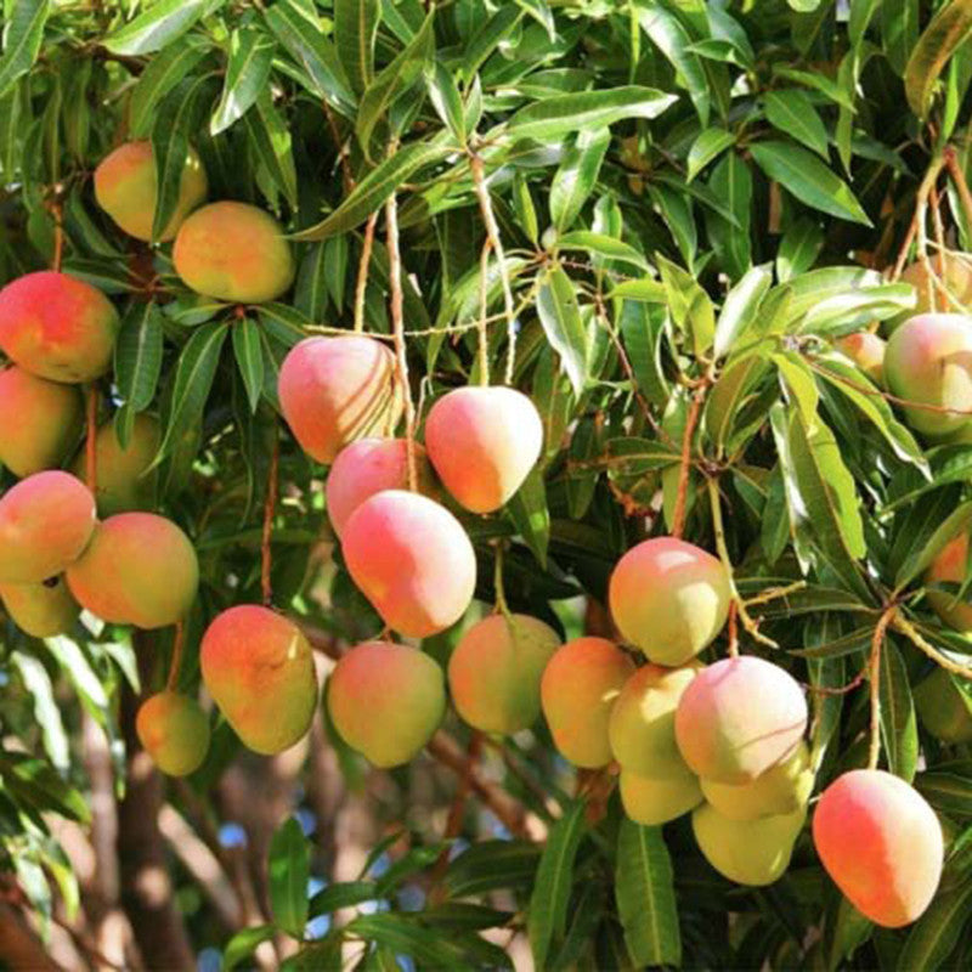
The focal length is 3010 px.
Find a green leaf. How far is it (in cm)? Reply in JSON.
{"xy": [587, 111], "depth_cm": 223.1}
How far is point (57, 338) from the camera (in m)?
2.36
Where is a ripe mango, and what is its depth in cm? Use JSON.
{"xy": [260, 676], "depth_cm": 222.7}
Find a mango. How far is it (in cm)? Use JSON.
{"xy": [880, 845], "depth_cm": 198.3}
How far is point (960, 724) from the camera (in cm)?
226.2
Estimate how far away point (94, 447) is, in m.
2.37
